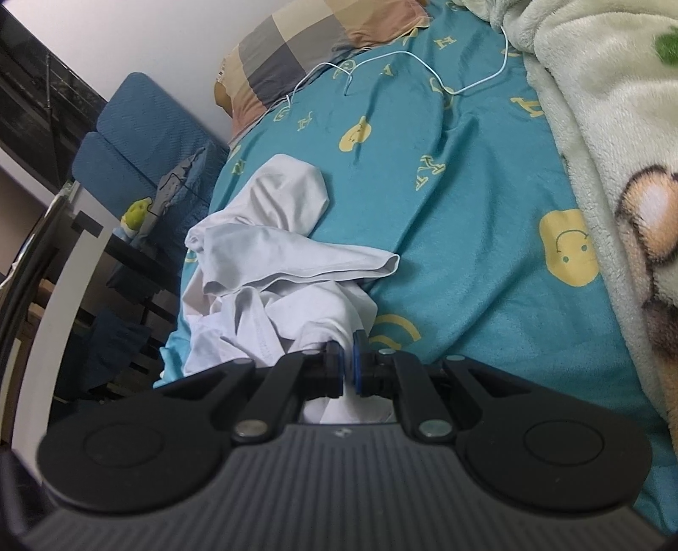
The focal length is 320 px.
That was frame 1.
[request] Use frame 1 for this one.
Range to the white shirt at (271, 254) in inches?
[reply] About 10.4 in from the camera.
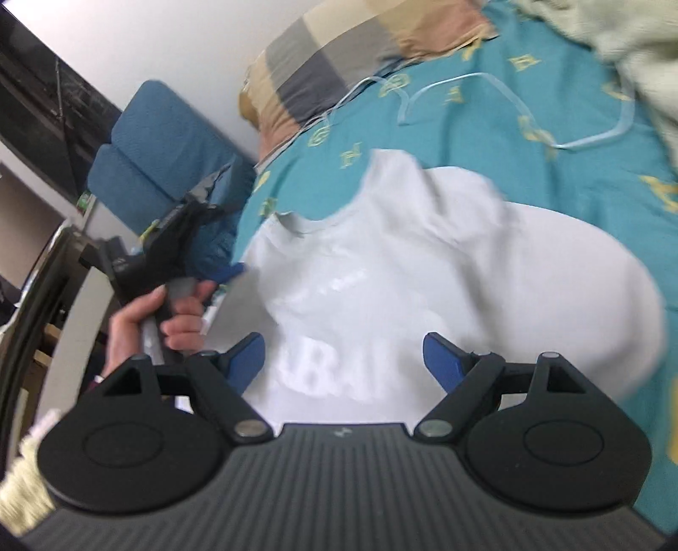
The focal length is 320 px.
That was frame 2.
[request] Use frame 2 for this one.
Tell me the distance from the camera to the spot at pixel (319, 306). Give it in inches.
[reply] About 13.2 in from the camera.
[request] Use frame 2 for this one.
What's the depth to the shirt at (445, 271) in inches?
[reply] It's 9.3 in away.
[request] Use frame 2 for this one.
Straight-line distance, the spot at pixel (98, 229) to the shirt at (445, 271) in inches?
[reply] About 79.4 in, straight-line.
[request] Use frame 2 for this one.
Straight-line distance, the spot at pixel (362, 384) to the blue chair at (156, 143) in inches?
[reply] I get 50.3 in.
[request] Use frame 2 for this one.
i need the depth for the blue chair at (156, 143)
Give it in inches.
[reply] 41.7 in or so.
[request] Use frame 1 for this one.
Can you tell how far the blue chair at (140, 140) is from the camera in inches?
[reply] 44.2 in, roughly.
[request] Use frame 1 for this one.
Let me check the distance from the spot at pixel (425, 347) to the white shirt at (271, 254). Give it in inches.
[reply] Around 5.7 in.
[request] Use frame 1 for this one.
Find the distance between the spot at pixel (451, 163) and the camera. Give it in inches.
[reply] Close to 12.8 in.
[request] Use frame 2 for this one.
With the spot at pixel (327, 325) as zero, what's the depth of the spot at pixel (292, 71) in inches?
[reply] The spot at pixel (292, 71) is 16.6 in farther back.
